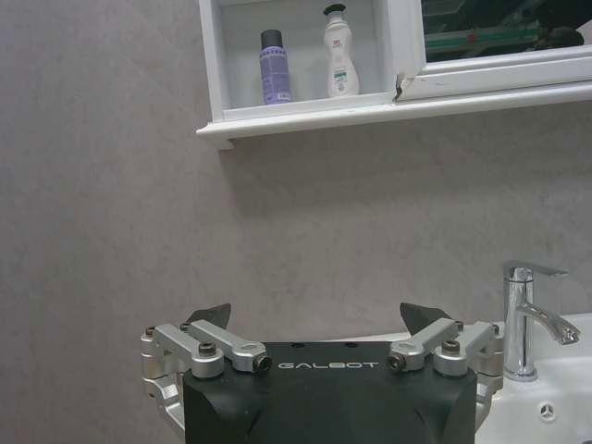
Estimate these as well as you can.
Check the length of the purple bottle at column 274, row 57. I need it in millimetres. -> around 110 millimeters
